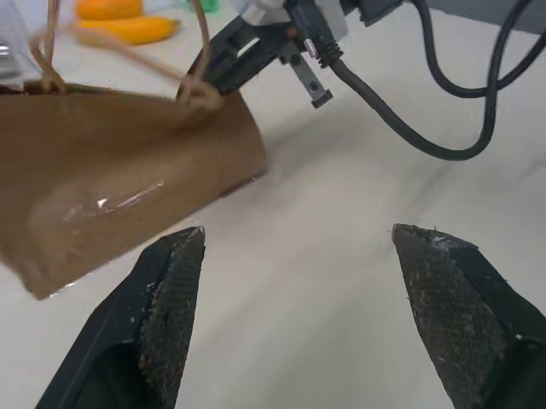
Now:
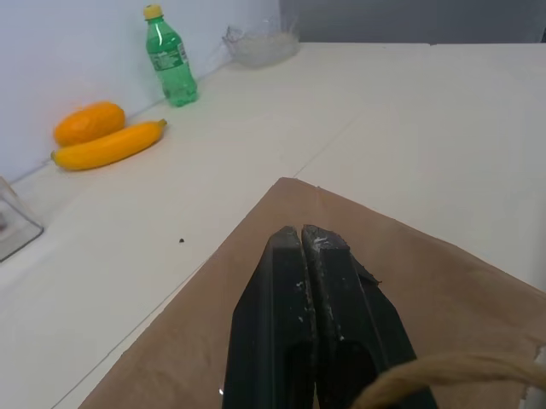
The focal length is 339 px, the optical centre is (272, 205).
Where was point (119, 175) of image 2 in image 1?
[125, 57]
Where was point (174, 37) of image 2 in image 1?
out of view
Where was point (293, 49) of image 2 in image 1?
out of view
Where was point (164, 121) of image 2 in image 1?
[177, 21]
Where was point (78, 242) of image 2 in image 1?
hidden
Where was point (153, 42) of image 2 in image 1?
out of view
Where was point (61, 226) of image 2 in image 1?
hidden
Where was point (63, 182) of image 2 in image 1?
[74, 52]
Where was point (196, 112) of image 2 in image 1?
[210, 22]
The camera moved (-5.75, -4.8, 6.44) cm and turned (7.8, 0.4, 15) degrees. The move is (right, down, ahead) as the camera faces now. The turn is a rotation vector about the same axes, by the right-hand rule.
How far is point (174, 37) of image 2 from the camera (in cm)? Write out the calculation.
In image 1: out of view, so can't triangulate
Depth by eye ≈ 54.8 cm
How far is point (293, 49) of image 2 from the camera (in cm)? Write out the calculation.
In image 1: out of view, so can't triangulate
Depth by eye ≈ 70.3 cm
